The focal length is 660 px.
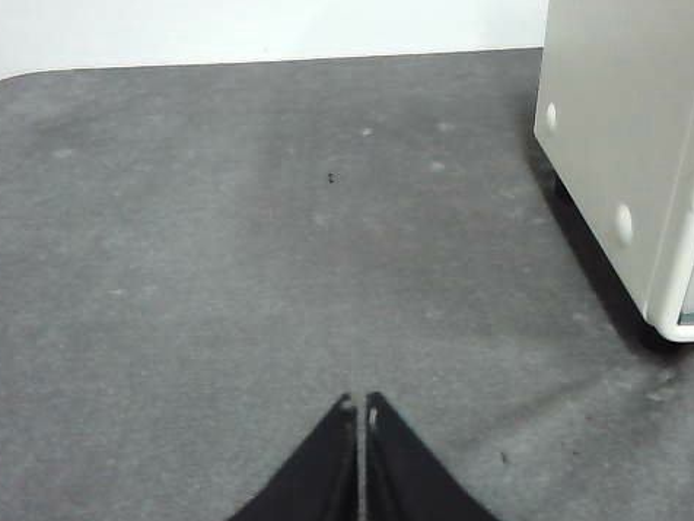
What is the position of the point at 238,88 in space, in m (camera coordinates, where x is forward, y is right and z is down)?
(0.642, -0.105, -0.166)

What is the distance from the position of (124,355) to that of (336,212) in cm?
16.5

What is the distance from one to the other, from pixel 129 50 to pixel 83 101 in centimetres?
9.7

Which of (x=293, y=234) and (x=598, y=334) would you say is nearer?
(x=598, y=334)

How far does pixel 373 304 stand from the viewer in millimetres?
343

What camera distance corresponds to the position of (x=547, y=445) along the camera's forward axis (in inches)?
10.26

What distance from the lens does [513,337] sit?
0.316m

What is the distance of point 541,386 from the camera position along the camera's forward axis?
0.288m

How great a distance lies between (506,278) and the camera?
357mm

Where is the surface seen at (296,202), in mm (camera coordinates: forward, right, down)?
(442, -34, -39)

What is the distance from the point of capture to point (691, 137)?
0.748 ft

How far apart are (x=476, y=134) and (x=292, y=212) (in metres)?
0.176

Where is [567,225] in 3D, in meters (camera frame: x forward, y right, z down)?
(0.398, 0.134, -0.021)

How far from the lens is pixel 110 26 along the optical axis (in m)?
0.683

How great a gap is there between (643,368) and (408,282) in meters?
0.123

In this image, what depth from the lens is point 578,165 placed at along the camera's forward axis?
0.352m

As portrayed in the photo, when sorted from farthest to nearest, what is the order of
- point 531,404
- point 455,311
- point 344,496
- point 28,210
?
point 28,210
point 455,311
point 531,404
point 344,496

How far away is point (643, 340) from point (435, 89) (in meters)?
0.364

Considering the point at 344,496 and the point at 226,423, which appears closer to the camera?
the point at 344,496

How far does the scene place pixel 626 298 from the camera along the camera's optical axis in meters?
0.336

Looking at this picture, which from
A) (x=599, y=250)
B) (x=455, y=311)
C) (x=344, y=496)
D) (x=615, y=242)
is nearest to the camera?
(x=344, y=496)

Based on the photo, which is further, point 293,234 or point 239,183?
point 239,183

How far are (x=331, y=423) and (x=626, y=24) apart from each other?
0.245 metres
